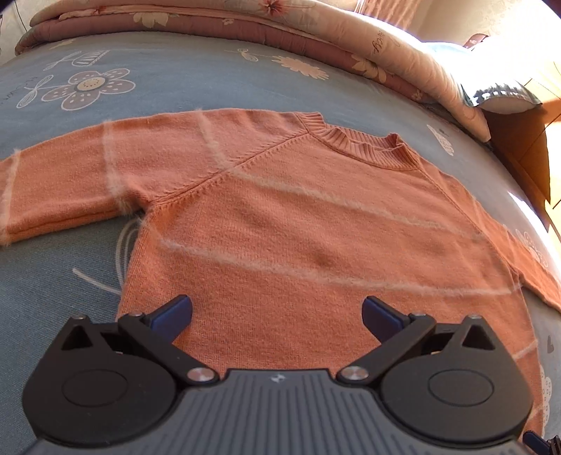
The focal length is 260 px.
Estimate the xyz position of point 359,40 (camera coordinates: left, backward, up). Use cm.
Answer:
(-24.3, -58.3, 58.2)

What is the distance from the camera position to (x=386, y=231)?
9.57 inches

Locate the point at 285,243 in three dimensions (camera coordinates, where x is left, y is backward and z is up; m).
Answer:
(-0.006, -0.200, -0.005)

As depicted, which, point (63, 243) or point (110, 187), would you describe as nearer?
point (63, 243)

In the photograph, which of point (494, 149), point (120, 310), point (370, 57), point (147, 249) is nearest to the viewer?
point (120, 310)

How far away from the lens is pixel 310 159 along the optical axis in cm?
28.0

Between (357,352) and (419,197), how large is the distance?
0.23m

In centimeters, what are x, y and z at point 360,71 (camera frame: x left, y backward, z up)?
(-26.6, -69.0, 53.2)

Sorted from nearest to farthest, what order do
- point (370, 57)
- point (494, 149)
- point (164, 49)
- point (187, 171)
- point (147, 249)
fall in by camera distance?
point (147, 249), point (187, 171), point (164, 49), point (370, 57), point (494, 149)

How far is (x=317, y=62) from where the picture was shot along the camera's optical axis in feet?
2.13

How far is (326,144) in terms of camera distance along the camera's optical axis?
31.3cm

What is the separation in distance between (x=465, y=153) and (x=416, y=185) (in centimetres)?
43.5

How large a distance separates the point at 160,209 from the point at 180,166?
2.30 inches

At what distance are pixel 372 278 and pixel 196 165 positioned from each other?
7.06 inches

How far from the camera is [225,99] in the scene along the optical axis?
32.7cm

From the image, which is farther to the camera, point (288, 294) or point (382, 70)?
point (382, 70)

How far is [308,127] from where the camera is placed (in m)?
0.32

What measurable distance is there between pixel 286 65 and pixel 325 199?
1.503 ft

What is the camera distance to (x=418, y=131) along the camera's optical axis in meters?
0.50

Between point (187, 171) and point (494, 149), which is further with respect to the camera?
point (494, 149)

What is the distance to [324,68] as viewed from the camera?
0.61 metres

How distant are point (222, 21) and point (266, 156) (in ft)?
2.19

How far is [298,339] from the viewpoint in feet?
0.51
